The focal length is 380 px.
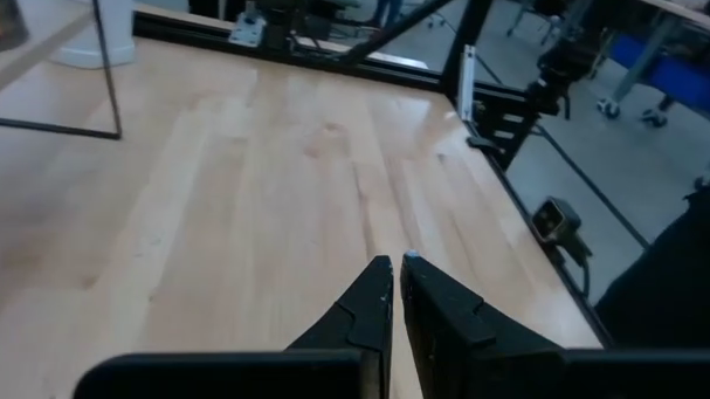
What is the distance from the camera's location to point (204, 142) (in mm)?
481

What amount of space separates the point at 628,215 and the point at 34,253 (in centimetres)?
299.9

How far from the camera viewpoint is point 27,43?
10.87 inches

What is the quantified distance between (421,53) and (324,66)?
10.312 feet

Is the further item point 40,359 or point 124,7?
point 124,7

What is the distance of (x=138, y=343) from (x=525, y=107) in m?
0.86

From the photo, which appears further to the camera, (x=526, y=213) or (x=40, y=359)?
(x=526, y=213)

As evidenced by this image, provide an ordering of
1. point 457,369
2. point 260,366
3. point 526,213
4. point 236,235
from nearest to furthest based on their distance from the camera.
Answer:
point 260,366, point 457,369, point 236,235, point 526,213

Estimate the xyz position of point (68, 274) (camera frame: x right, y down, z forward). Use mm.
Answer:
(-231, 60, 304)

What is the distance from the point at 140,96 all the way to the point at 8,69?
29.1 cm

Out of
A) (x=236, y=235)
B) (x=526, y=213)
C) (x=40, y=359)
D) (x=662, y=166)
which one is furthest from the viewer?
(x=662, y=166)

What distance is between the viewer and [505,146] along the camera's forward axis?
90.3 cm

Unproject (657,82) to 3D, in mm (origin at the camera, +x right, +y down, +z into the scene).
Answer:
(3019, -1167, 3711)

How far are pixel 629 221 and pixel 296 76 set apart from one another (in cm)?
256.4

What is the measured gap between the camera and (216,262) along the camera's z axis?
346 mm

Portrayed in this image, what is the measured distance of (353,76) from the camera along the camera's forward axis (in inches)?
29.99

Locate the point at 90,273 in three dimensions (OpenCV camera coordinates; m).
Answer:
(-0.217, 0.060, 0.309)

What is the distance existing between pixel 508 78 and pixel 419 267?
3958 millimetres

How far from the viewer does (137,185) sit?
39.7cm

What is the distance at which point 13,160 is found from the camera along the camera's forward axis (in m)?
0.38

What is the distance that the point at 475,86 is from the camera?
0.85 m

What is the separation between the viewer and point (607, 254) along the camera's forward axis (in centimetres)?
209.7

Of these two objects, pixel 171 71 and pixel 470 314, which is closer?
pixel 470 314
